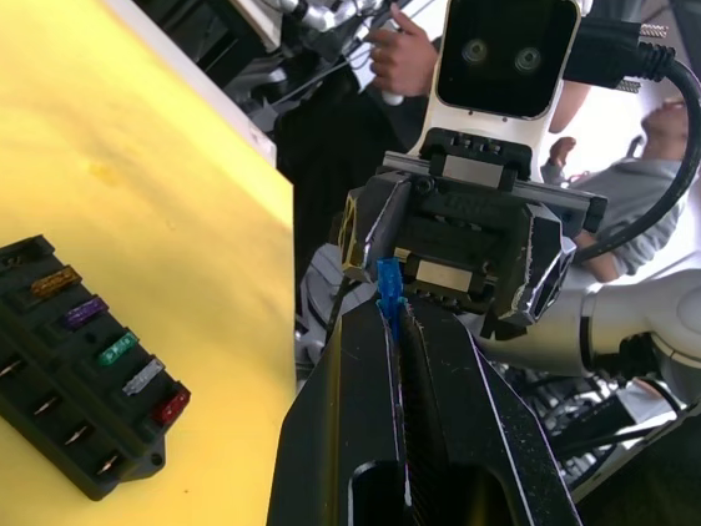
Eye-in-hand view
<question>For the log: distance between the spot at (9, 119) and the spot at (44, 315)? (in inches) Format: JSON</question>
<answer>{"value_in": 6.6}</answer>
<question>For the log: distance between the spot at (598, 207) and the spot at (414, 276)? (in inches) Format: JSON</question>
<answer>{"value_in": 2.7}</answer>
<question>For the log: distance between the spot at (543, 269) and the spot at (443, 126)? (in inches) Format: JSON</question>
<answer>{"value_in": 3.4}</answer>
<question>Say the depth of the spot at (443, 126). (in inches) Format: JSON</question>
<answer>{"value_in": 7.5}</answer>
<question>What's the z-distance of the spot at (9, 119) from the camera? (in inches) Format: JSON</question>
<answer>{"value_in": 11.3}</answer>
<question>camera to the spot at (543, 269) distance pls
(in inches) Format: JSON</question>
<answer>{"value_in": 4.9}</answer>
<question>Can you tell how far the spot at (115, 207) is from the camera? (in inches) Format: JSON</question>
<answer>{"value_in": 12.2}</answer>
